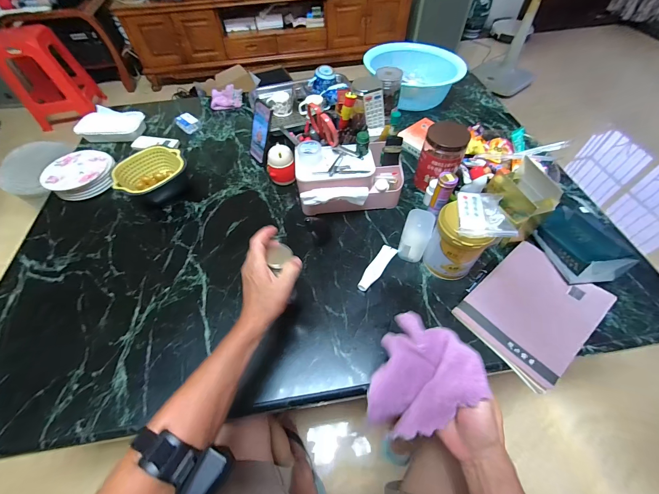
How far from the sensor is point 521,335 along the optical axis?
19.77 inches

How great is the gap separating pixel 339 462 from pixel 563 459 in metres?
0.655

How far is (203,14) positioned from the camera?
1.796 metres

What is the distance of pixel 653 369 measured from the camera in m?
0.896

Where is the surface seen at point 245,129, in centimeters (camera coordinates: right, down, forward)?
(-27.4, -38.2, 91.0)

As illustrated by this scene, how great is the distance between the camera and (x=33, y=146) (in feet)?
3.763

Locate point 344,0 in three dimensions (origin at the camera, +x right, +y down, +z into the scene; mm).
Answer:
(98, -1616, 1835)

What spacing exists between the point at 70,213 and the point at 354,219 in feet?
2.380

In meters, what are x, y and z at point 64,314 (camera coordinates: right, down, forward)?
(-0.536, 0.137, 0.566)

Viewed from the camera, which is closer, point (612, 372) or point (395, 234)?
point (395, 234)

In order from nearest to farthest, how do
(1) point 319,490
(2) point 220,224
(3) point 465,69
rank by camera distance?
1. (2) point 220,224
2. (1) point 319,490
3. (3) point 465,69

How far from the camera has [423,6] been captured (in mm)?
1924

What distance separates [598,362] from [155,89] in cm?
291.6

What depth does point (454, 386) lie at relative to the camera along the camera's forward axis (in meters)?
0.333

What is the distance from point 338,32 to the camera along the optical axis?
1.955 meters

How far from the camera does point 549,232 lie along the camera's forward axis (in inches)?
22.65

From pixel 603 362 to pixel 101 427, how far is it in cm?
146.0

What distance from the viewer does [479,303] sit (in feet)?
1.770

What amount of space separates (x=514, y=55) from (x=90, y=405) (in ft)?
8.763

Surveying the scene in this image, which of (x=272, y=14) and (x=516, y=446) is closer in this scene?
(x=516, y=446)

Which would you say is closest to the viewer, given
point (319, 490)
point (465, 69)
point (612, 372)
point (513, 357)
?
point (513, 357)

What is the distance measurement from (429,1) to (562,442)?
248.2 centimetres
